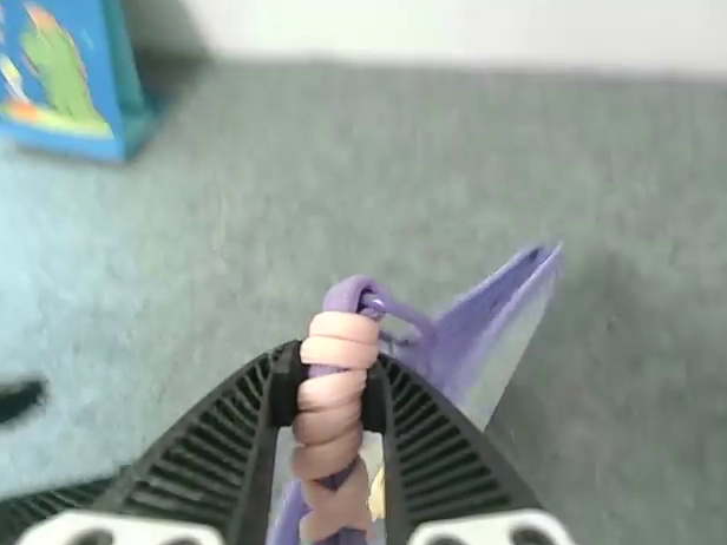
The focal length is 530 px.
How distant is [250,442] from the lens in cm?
9.5

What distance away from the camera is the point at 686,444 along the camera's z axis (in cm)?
30.6

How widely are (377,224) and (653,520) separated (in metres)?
0.270

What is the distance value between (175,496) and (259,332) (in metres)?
0.336

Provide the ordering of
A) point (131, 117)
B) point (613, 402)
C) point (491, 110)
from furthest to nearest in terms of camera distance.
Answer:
point (131, 117), point (491, 110), point (613, 402)

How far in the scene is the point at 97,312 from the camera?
460 mm

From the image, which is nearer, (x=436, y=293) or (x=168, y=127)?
(x=436, y=293)

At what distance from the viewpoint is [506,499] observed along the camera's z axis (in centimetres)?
8.2

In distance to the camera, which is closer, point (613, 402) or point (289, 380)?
point (289, 380)

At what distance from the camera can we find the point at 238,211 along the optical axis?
47.5 centimetres

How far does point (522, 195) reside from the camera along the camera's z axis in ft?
1.351

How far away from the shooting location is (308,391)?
115 millimetres

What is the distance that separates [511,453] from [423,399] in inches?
9.66

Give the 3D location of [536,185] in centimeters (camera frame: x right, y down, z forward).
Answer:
(13.4, -6.7, 41.2)

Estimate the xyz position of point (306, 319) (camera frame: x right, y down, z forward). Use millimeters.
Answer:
(-44, 36, 407)

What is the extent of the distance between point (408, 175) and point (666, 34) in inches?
8.79

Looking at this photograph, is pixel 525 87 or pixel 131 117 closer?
pixel 525 87

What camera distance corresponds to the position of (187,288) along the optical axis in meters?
0.449

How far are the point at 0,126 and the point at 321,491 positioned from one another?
2.046ft

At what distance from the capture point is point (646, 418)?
0.318 metres

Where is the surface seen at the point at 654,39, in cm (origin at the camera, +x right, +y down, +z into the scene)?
(22.8, -18.2, 41.6)

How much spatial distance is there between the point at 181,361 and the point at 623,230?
0.343 m

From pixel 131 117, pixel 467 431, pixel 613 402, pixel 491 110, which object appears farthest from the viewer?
pixel 131 117
